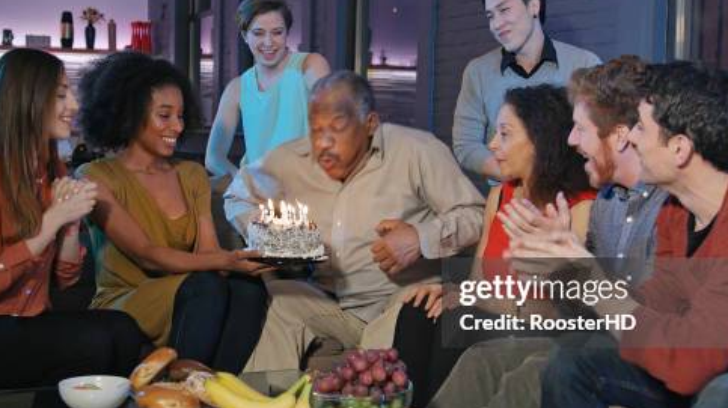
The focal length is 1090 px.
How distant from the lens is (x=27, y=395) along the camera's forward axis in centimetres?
264

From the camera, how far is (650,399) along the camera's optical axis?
94.3 inches

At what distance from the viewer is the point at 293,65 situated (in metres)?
4.66

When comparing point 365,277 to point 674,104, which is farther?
point 365,277

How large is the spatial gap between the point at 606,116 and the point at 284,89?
82.2 inches

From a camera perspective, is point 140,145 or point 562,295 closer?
point 562,295

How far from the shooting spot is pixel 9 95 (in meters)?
3.02

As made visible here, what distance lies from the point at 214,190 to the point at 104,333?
119 cm

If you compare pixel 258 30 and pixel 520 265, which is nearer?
pixel 520 265

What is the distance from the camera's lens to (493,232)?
10.3 feet

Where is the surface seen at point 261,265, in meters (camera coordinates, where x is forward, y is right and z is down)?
(3.29, -0.31, 0.19)

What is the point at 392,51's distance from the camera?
22.0ft

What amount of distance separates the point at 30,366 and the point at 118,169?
30.4 inches

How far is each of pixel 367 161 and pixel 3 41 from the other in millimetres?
7846

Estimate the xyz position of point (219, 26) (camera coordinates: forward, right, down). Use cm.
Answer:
(940, -124, -153)

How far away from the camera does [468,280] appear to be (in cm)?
325

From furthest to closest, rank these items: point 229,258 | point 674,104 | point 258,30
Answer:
point 258,30 > point 229,258 > point 674,104

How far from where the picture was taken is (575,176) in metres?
3.02

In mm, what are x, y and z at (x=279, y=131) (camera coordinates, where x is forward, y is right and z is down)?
(4604, -355, -304)

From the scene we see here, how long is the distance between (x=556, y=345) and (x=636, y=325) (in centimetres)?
52

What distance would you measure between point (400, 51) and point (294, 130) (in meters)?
2.20

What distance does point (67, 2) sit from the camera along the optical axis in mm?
10721

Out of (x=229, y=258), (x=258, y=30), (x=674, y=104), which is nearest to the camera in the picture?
(x=674, y=104)
